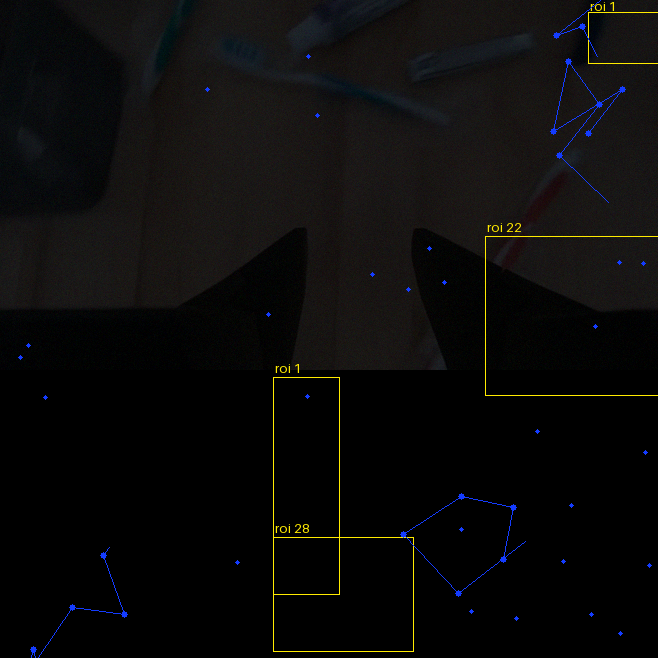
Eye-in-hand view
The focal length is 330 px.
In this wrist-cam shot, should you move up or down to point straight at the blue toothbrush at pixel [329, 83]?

up

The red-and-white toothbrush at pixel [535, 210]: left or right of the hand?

right

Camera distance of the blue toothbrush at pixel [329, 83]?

21.2 centimetres

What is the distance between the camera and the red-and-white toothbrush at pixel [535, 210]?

19.4 centimetres

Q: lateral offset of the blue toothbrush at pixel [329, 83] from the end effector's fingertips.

1.2 centimetres left

